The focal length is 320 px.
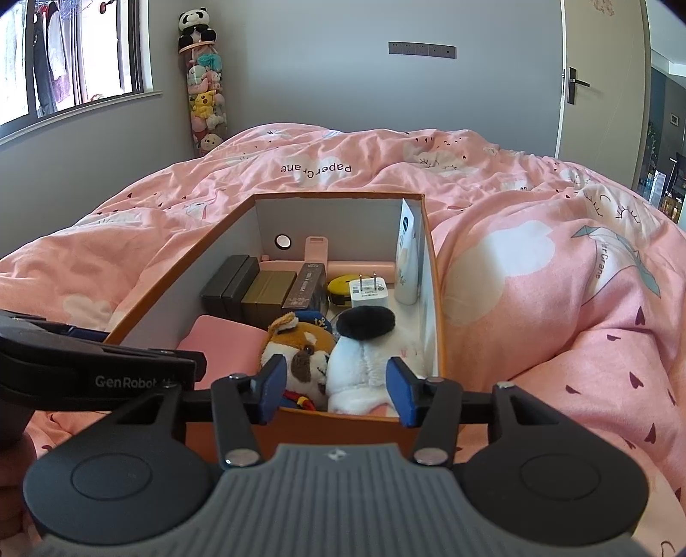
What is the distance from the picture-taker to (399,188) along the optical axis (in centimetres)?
63.7

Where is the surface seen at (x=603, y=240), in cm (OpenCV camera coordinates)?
(24.5, -4.5, 21.9)

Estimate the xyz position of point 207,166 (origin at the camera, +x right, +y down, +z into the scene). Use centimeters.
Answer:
(-36.7, -34.6, 81.3)

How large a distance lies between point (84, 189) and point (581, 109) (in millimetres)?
2962

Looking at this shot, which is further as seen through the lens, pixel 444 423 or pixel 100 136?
pixel 100 136

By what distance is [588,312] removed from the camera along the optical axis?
199 mm

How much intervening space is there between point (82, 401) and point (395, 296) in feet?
1.117

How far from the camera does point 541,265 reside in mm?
224

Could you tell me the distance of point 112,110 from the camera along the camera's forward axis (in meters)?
1.269

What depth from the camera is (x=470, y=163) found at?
0.836m

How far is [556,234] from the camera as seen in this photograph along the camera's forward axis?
240 mm

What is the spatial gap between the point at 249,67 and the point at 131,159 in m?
1.049

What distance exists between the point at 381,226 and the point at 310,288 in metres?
0.133

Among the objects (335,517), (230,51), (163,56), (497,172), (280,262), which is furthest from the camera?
(230,51)

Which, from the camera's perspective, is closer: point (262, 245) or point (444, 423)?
point (444, 423)

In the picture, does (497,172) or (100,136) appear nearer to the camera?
(497,172)

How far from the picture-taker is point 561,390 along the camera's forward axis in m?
0.160

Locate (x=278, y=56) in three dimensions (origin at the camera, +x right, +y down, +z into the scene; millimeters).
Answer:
(-402, -1595, 1757)

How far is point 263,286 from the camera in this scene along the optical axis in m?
0.319

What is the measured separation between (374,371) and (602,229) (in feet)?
0.912

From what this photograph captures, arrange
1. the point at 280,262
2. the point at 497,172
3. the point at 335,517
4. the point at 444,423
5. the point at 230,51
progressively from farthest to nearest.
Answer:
the point at 230,51 → the point at 497,172 → the point at 280,262 → the point at 444,423 → the point at 335,517

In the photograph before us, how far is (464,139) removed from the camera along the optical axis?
90.2 cm
